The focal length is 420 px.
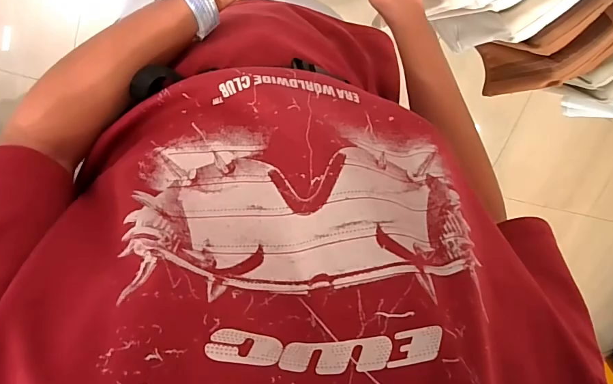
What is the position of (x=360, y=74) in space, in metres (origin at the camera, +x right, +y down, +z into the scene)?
(0.052, -0.108, 0.378)

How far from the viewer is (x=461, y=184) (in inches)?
11.28

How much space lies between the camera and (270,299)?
21.3 centimetres

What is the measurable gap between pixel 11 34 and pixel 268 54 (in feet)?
4.15

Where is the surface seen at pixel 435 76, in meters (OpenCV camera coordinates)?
(0.130, -0.109, 0.389)

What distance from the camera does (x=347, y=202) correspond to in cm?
23.1

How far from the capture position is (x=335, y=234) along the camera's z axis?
225 mm

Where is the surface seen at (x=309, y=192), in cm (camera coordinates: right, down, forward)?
(0.1, 0.0, 24.3)

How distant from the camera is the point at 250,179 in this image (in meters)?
0.25

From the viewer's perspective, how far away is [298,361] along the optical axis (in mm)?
190

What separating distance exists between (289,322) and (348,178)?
0.285 ft

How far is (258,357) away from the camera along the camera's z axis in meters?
0.18

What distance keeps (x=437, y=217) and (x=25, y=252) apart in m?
0.24

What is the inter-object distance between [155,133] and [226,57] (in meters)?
0.09

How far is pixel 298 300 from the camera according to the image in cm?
21.6

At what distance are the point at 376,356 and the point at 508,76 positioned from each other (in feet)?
2.37

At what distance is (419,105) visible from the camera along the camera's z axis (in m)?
0.41

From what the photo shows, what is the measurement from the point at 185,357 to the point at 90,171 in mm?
200
